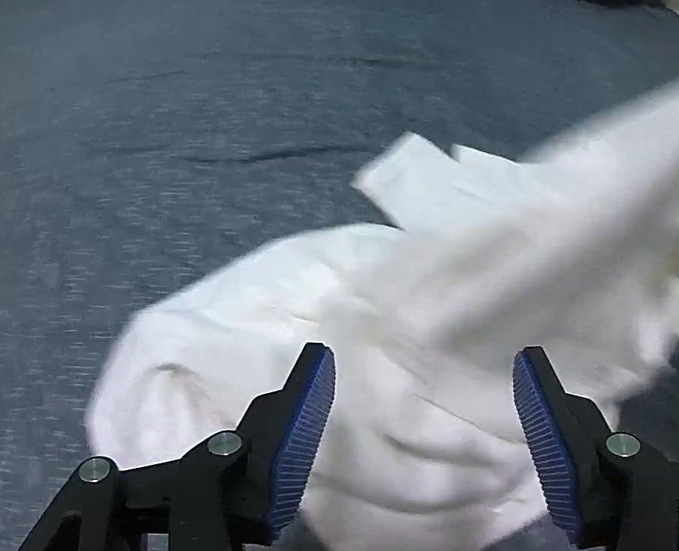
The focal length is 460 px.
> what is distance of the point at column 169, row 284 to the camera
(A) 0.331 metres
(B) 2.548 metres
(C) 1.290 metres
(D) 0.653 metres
A
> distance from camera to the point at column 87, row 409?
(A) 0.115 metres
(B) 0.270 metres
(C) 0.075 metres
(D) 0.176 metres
B
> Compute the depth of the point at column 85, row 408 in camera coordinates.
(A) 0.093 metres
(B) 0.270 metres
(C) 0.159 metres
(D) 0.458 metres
B
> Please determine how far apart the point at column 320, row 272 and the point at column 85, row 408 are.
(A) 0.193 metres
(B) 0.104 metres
A
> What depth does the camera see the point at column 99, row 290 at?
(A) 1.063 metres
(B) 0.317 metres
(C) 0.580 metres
B
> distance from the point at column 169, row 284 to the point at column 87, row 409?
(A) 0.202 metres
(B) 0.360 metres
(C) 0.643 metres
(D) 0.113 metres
D
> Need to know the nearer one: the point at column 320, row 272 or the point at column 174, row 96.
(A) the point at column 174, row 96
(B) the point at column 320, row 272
B
